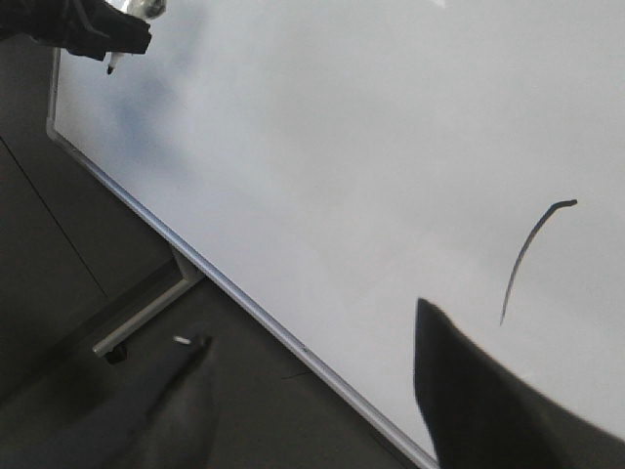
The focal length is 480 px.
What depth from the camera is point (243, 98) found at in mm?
503

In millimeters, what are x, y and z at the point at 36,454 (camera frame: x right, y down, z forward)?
(-37, 31, 65)

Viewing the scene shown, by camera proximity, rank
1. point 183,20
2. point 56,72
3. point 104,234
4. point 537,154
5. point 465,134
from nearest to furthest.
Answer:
point 537,154 → point 465,134 → point 183,20 → point 56,72 → point 104,234

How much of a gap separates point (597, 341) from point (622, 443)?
310mm

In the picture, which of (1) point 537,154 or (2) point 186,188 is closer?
(1) point 537,154

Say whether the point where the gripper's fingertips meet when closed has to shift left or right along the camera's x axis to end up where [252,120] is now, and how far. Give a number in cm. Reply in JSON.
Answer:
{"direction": "left", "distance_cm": 6.2}

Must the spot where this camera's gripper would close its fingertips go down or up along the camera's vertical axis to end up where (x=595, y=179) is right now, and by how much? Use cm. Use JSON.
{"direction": "up", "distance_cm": 6.0}

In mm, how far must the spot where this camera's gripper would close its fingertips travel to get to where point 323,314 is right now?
371

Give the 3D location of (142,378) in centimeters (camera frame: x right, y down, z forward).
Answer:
(-3.0, 2.8, 8.6)

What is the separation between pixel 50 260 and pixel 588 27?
103.1 cm

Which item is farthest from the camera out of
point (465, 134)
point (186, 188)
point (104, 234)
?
point (104, 234)

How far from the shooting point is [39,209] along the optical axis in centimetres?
93.5

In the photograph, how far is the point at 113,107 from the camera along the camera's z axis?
2.150 feet

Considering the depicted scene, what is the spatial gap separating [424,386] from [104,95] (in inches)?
26.27

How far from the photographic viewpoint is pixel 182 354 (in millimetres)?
95

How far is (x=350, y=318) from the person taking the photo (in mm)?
462

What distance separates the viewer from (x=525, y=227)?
34.7 centimetres

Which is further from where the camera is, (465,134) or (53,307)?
(53,307)

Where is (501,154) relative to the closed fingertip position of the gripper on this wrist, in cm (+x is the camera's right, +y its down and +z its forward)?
(13.6, -8.1, 23.3)

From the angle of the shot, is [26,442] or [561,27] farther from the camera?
[26,442]

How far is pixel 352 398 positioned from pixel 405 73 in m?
0.307

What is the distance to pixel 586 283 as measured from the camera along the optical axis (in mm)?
328

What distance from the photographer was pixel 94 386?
46.94 inches

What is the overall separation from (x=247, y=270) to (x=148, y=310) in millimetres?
822

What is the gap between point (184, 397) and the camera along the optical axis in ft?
0.288

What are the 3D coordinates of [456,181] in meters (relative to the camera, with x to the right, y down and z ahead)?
(0.114, -0.033, 0.374)

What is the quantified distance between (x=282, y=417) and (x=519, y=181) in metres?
0.939
